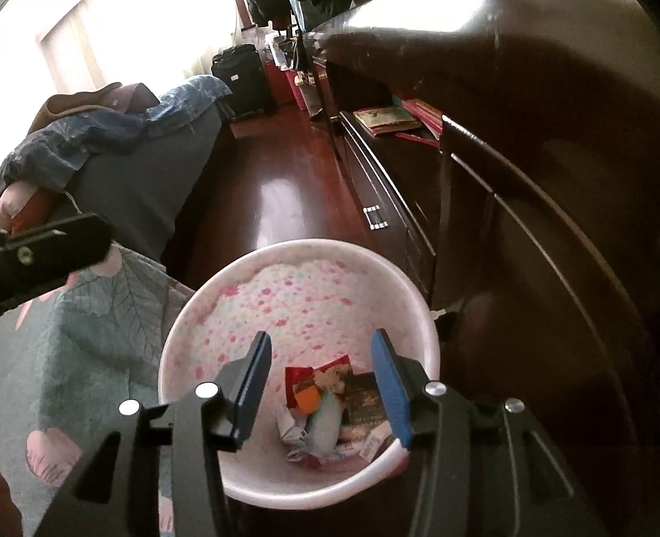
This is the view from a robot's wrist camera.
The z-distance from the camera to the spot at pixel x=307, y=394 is 36.0 cm.
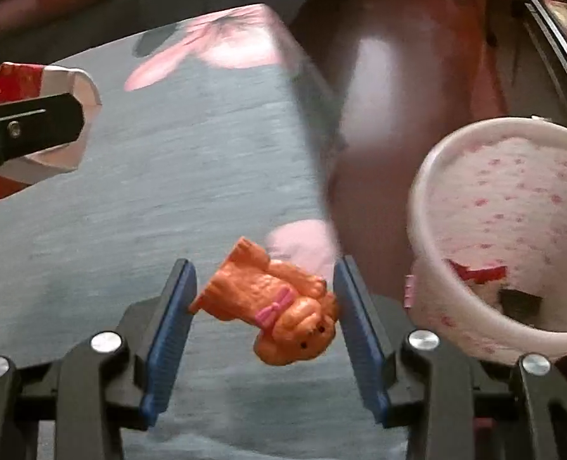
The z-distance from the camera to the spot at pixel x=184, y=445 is 12.9 cm.
